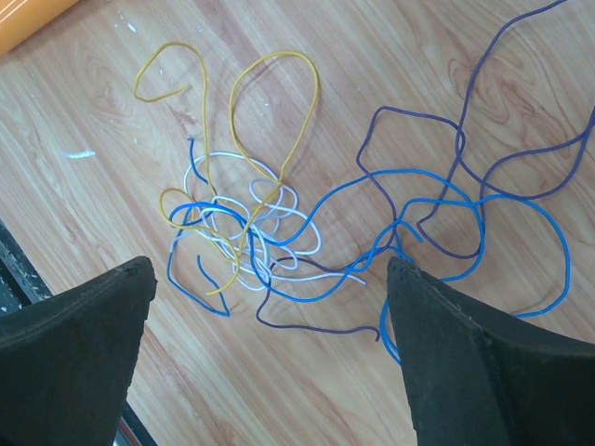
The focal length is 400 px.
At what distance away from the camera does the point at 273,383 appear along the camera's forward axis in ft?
0.99

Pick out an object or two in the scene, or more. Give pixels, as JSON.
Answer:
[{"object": "loose cables", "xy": [263, 233]}]

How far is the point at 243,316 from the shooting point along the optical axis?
0.972 ft

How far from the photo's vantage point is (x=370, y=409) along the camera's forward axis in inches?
11.16

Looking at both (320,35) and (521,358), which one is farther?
(320,35)

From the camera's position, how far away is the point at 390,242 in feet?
0.83

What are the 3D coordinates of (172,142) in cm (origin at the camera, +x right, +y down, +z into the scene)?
(-9.1, -5.8, 28.4)

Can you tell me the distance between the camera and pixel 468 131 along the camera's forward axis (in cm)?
23.2

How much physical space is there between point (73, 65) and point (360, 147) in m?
0.23

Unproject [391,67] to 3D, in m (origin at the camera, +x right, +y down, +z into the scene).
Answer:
(0.055, -0.092, 0.236)

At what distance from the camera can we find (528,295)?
0.24 metres

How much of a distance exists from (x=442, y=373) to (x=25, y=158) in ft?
1.18

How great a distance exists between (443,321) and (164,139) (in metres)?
0.25

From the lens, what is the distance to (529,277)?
23.9cm

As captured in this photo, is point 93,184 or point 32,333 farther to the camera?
point 93,184

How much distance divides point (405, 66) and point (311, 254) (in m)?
0.13

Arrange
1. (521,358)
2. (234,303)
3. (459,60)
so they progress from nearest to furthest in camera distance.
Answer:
(521,358) → (459,60) → (234,303)

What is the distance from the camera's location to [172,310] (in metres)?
0.31
